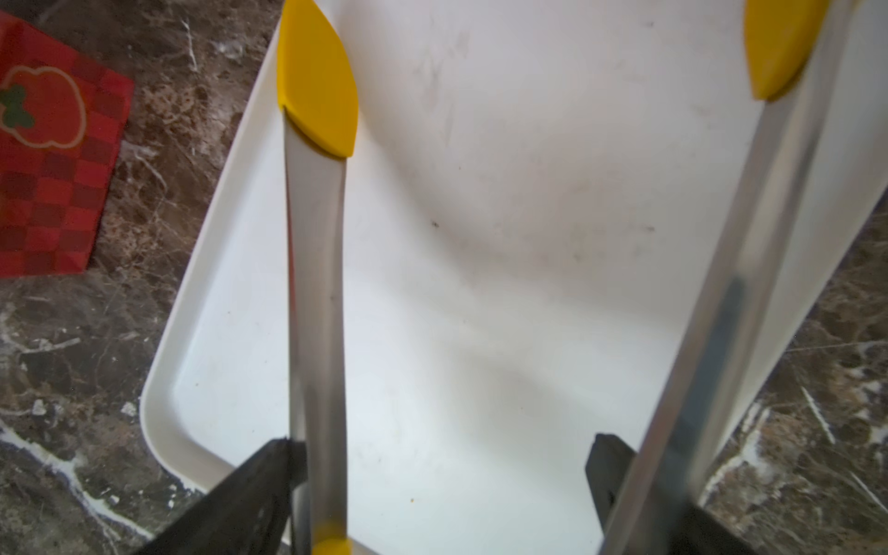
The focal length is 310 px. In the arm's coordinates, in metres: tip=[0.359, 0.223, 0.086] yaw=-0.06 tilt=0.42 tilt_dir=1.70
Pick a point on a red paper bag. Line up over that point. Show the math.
Red paper bag: at (88, 93)
Going straight down, the gripper lands at: (455, 372)
Error right in the image ≈ -0.182 m
Error up in the image ≈ 0.129 m
Image right, in the arm's axes = (cos(yaw), sin(yaw)) = (cos(-0.06), sin(-0.06)) = (0.998, -0.060)
Image up, in the arm's axes = (-sin(yaw), cos(yaw)) = (0.060, 0.998)
Move = error right * image right + error up * image up = -0.182 * (0.998, -0.060) + 0.129 * (0.060, 0.998) = (-0.174, 0.140) m
New position = tip + move = (0.359, 0.223) + (-0.174, 0.140) = (0.185, 0.363) m
Distance to move = sqrt((-0.174)^2 + 0.140^2) = 0.223 m
Already lined up (within 0.02 m)? 0.223 >= 0.02, so no
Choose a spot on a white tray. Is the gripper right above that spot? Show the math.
White tray: at (556, 126)
Going straight down, the gripper lands at: (455, 372)
Error right in the image ≈ 0.046 m
Error up in the image ≈ 0.115 m
Image right, in the arm's axes = (cos(yaw), sin(yaw)) = (cos(-0.06), sin(-0.06)) = (0.998, -0.060)
Image up, in the arm's axes = (-sin(yaw), cos(yaw)) = (0.060, 0.998)
Move = error right * image right + error up * image up = 0.046 * (0.998, -0.060) + 0.115 * (0.060, 0.998) = (0.053, 0.112) m
New position = tip + move = (0.359, 0.223) + (0.053, 0.112) = (0.412, 0.335) m
Distance to move = sqrt(0.053^2 + 0.112^2) = 0.124 m
Lined up (within 0.02 m)? 0.124 >= 0.02, so no
